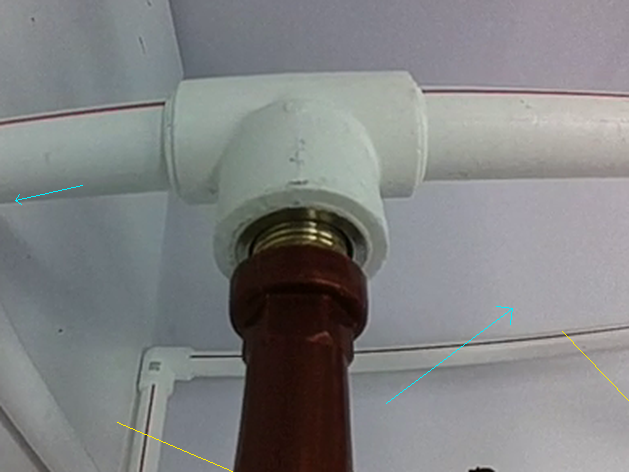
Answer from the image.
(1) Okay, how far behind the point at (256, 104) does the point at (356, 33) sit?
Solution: approx. 634 millimeters
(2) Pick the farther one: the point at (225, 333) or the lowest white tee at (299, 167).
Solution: the point at (225, 333)
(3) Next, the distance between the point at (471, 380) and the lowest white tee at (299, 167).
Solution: approx. 564 millimeters
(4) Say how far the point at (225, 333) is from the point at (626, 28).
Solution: approx. 763 millimeters
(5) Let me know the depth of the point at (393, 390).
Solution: approx. 604 millimeters
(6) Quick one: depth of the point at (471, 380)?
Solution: approx. 612 millimeters
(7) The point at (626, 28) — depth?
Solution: approx. 763 millimeters
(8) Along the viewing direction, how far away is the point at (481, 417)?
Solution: approx. 590 millimeters
